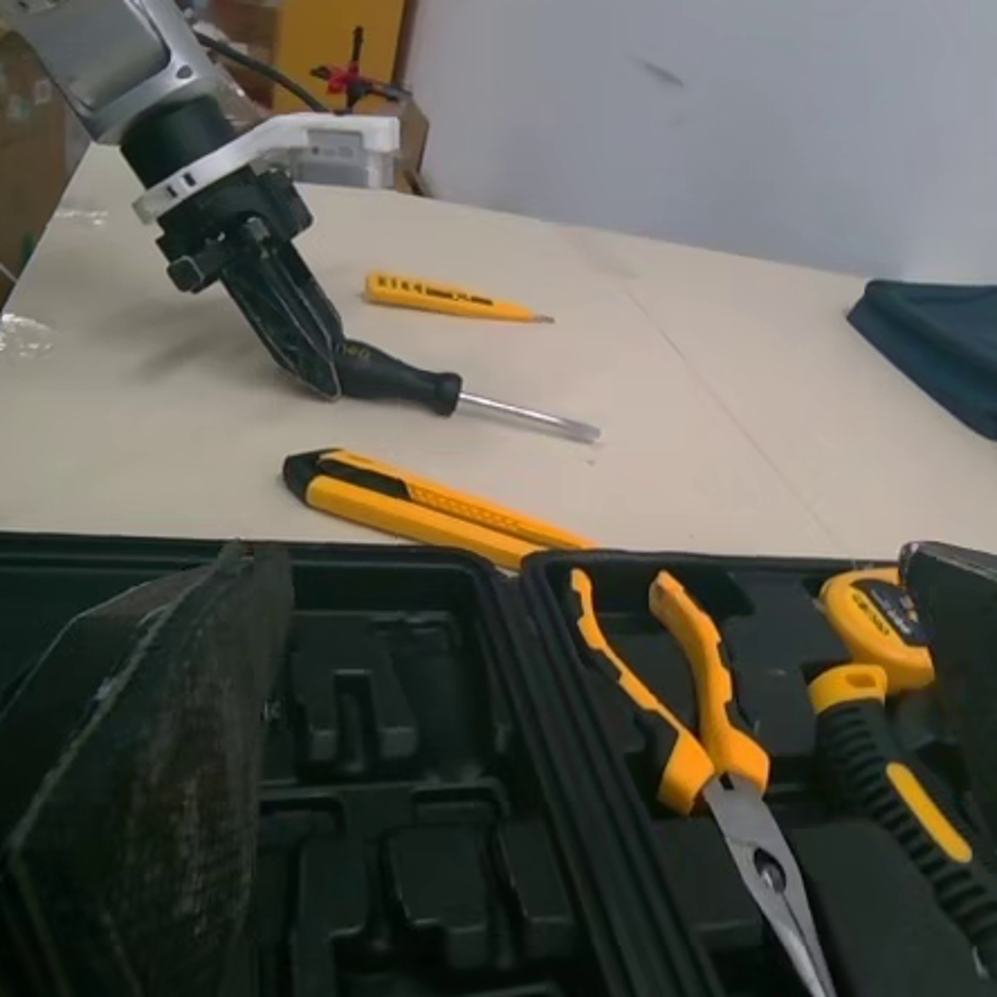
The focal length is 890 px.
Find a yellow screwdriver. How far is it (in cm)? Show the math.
Pixel: (389, 288)
Edges: (366, 286), (530, 310)
Size in the image = √((530 − 366)² + (310 − 286)²) = 166 px
Physical size ≈ 10.6 cm
Depth = focal length × physical size / size in the image = 890 × 10.6 / 166 = 56.8 cm
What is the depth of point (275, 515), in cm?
33.6
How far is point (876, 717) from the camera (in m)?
0.280
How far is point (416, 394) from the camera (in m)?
0.428
